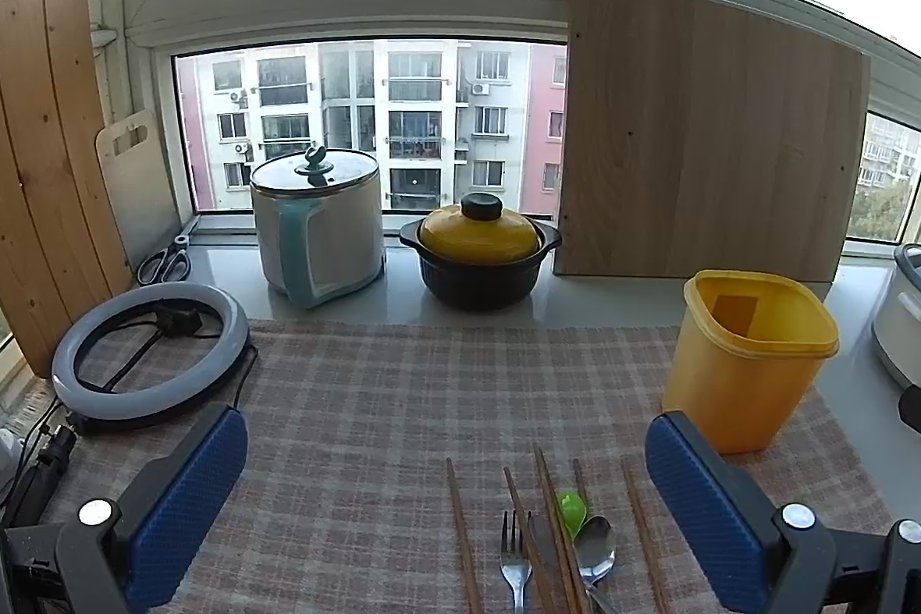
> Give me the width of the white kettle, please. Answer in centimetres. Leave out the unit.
15.7
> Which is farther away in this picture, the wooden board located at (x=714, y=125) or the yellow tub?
wooden board
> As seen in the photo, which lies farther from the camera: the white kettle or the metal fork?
white kettle
